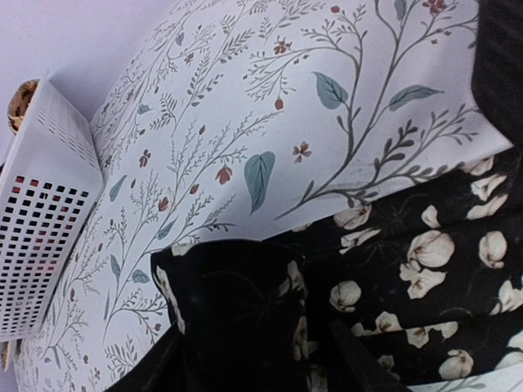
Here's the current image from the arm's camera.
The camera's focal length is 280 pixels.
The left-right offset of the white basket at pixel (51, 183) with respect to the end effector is 179 millimeters left.
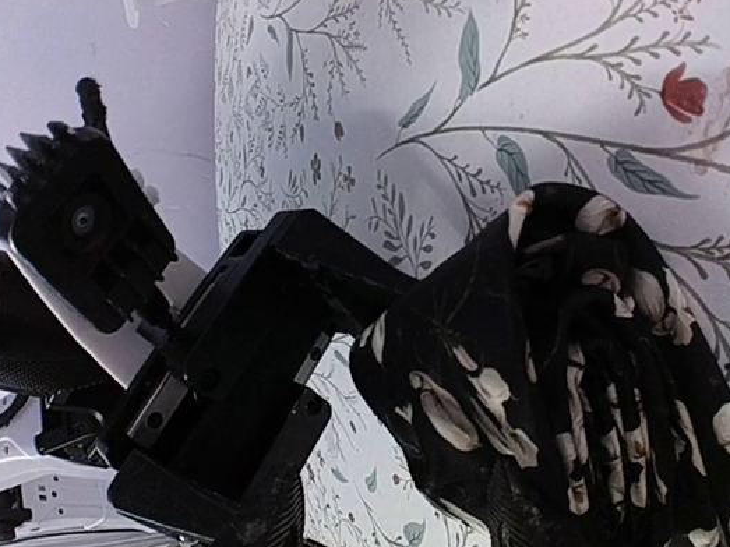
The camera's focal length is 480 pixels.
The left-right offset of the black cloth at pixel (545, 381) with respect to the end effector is 26 millimeters right.
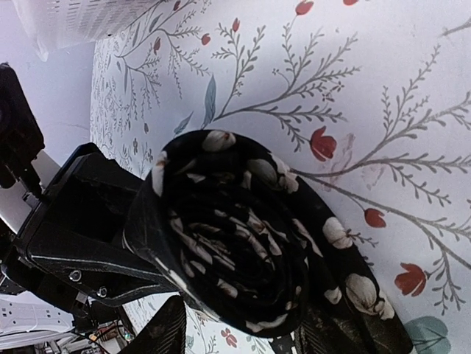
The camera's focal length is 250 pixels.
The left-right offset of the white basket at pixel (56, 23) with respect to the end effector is 141 millimeters left.
